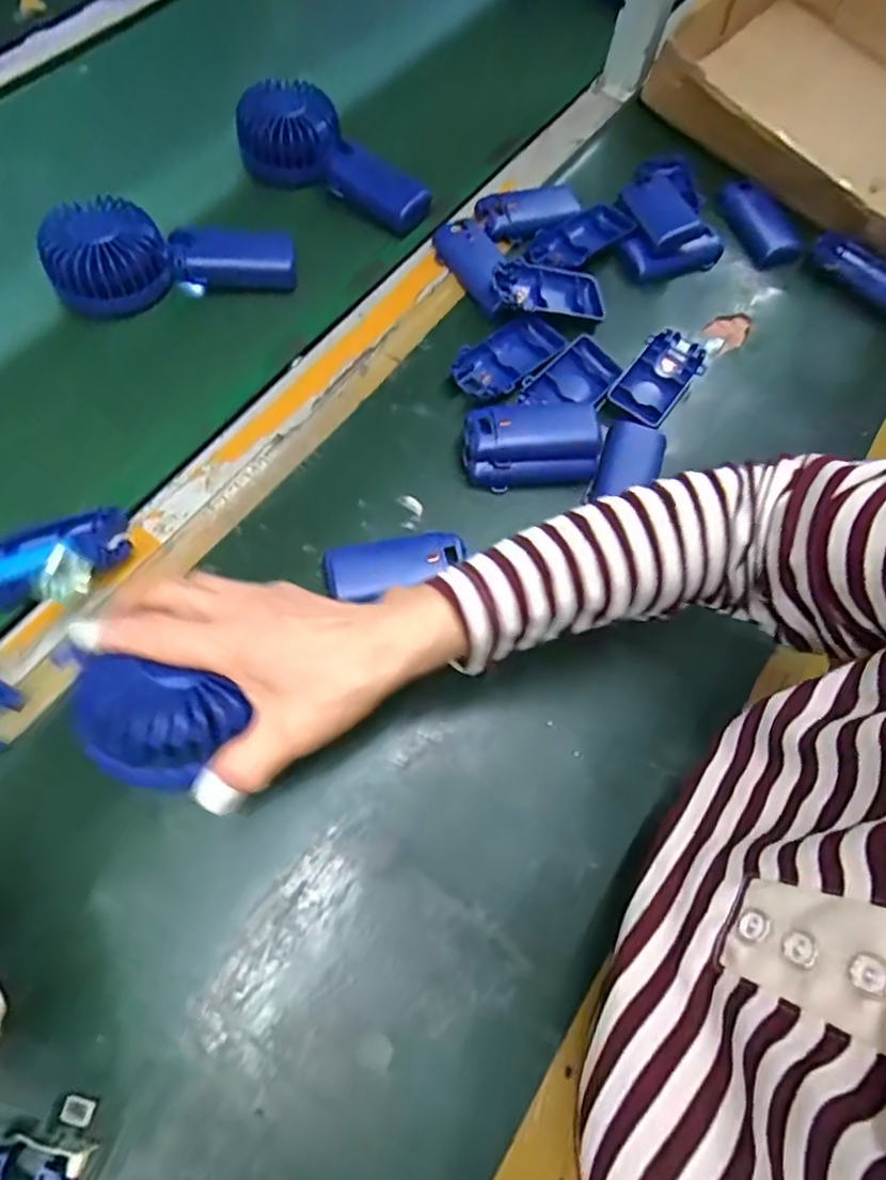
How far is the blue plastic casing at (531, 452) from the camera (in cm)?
45.7
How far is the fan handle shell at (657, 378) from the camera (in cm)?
50.5
